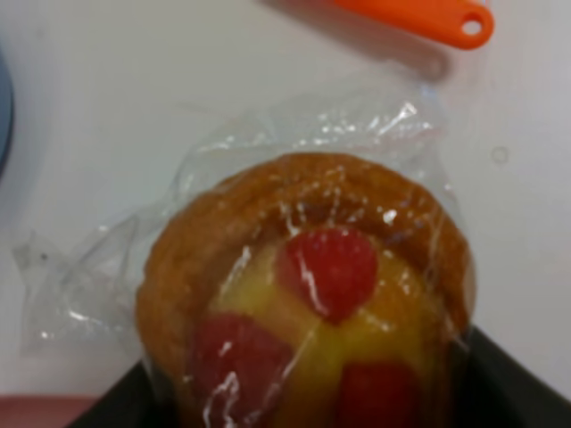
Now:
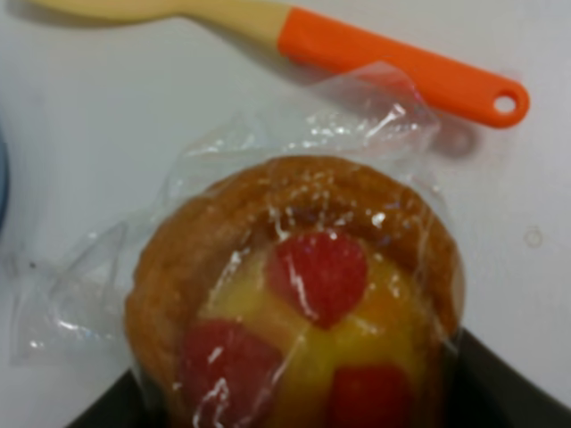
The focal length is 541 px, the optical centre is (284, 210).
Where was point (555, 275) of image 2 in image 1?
[500, 183]
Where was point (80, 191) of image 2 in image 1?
[77, 123]
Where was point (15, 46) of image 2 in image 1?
out of view
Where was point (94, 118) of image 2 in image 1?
[87, 56]
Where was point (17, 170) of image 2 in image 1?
[17, 106]
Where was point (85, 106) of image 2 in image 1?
[78, 45]
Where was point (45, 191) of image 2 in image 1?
[44, 124]
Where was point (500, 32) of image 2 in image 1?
out of view
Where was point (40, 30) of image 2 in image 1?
out of view
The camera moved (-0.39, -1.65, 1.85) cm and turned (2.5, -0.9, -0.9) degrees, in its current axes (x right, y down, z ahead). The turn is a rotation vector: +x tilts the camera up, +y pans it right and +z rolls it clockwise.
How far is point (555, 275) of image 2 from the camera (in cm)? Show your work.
In image 1: (500, 183)
Lens distortion: small
With the camera's turn undone = (500, 183) rotated by (-2.5, 0.9, 0.9) degrees = (510, 210)
Disparity in y = 210 − 275 = -65 px
Pixels from centre = 210 − 210 = 0 px
Depth = (focal length × move down − pixels from centre × move ahead) / disparity = (541 × (-1.65) − 0 × 1.85) / (-65) = (-892.65 − 0) / (-65) = -892.65 / (-65) = 13.7 cm
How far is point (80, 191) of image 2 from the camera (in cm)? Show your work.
In image 1: (77, 123)
Lens distortion: small
With the camera's turn undone = (77, 123) rotated by (-2.5, 0.9, 0.9) degrees = (89, 144)
Disparity in y = 144 − 191 = -47 px
Pixels from centre = 144 − 210 = -66 px
Depth = (focal length × move down − pixels from centre × move ahead) / disparity = (541 × (-1.65) − (-66) × 1.85) / (-47) = (-892.65 − (-122.1)) / (-47) = -770.55 / (-47) = 16.4 cm
